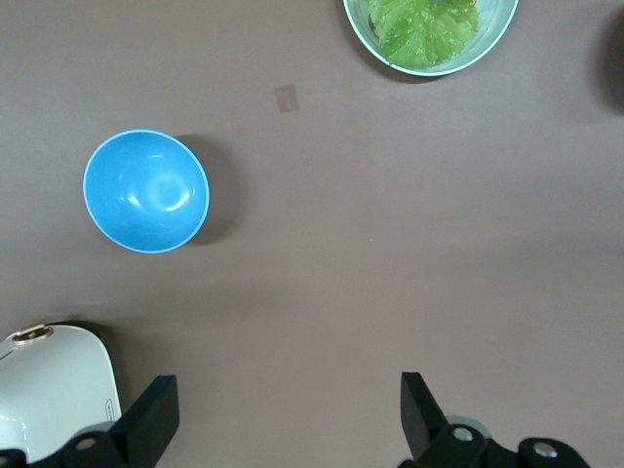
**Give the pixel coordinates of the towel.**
This photo doesn't show any towel.

**How far does the hand need to go straight ahead to be even with the white appliance? A rough figure will do.**
The white appliance: 0.21 metres.

